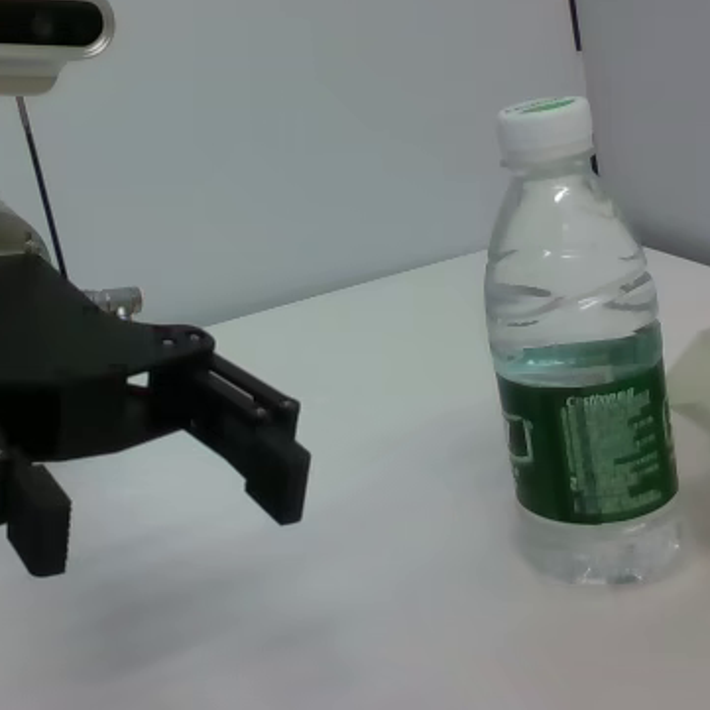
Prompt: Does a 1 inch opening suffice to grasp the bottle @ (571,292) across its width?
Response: no

